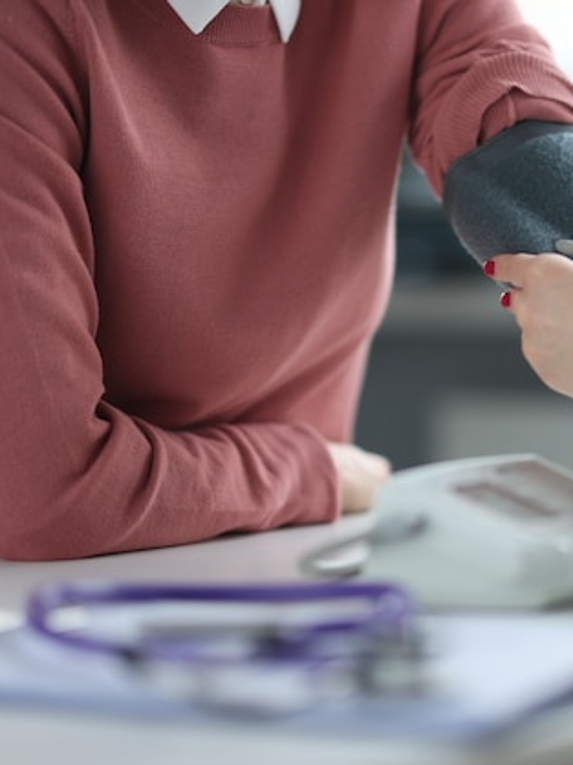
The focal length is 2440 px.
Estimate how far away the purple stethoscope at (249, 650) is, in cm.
104.0
